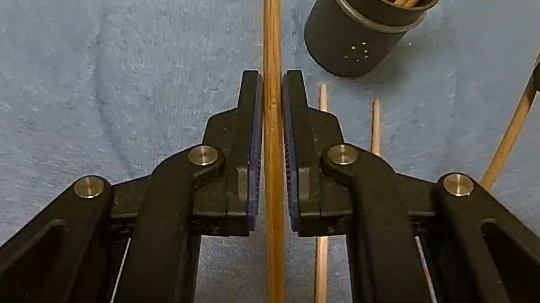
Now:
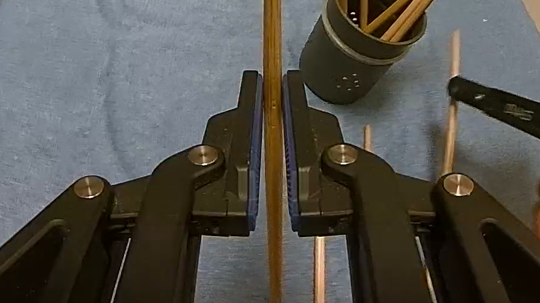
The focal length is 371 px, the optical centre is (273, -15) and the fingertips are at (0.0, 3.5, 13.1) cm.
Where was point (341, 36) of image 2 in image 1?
[350, 0]
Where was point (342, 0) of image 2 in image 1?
out of view
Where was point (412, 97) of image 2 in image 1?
[426, 71]
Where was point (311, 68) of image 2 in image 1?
[316, 38]
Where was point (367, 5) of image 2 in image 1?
out of view
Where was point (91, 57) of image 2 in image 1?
[82, 25]
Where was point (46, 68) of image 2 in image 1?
[34, 37]
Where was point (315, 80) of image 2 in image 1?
[321, 51]
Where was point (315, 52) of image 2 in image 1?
[322, 19]
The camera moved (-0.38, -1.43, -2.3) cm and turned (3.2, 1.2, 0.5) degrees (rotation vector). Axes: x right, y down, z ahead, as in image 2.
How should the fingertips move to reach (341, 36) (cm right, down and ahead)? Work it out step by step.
Match in image 1: (350, 0)
Lens distortion: small
With the camera's turn undone = (350, 0) rotated by (-3.2, -1.2, -0.5) degrees = (342, 20)
Parallax in y = 20 − 36 = -16 px
Pixels from centre = 20 − (-15) = 35 px
Depth = (focal length × move down − pixels from centre × move ahead) / parallax = (371 × (-1.43) − 35 × (-2.3)) / (-16) = (-530.53 − (-80.5)) / (-16) = -450.03 / (-16) = 28.1 cm
Right of the camera = (x − centre x) × depth / focal length = (341 − 273) × 28.1 / 371 = 5.2 cm
Down from the camera = (y − centre y) × depth / focal length = (36 − (-15)) × 28.1 / 371 = 3.9 cm
From the fingertips = (right, down, depth) − fingertips = (5.2, 3.9, 28.1) − (0.0, 3.5, 13.1) = (5.2, 0.4, 15.0) cm
If I closed now, would that point be between the fingertips? no
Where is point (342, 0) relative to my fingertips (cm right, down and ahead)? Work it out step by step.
Match in image 1: out of view, so can't triangulate
Estimated depth ≈ 27.9 cm
Right of the camera = (x − centre x) × depth / focal length = (342 − 273) × 27.9 / 371 = 5.2 cm
Down from the camera = (y − centre y) × depth / focal length = (0 − (-15)) × 27.9 / 371 = 1.1 cm
From the fingertips = (right, down, depth) − fingertips = (5.2, 1.1, 27.9) − (0.0, 3.5, 13.1) = (5.2, -2.4, 14.8) cm
If I closed now, would that point be between the fingertips? no
